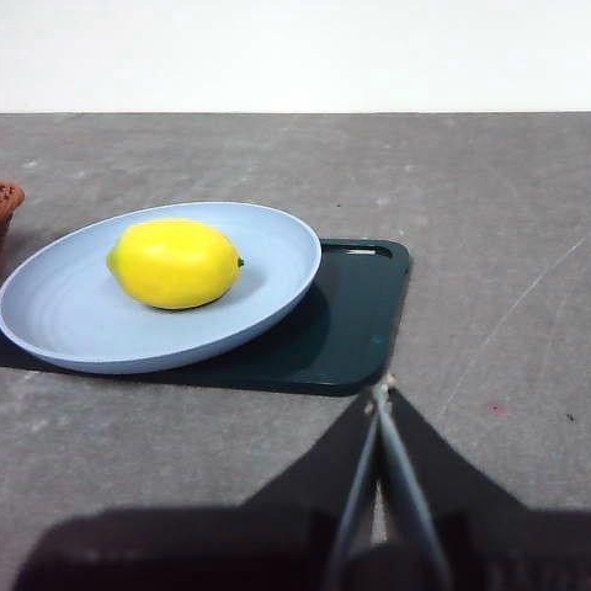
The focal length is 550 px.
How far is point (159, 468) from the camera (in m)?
0.268
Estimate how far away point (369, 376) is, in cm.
30.7
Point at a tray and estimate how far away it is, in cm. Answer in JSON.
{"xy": [329, 350], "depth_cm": 32.8}
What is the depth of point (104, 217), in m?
0.500
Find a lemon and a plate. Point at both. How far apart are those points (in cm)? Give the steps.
Lemon: at (174, 264), depth ≈ 33.1 cm
Plate: at (62, 307), depth ≈ 35.9 cm
Difference in the image plane ≈ 8.6 cm
Depth difference = 35.9 − 33.1 = 2.8 cm
Straight-line distance = √(difference in the image plane² + depth difference²) = √(8.6² + 2.8²) = 9.0 cm
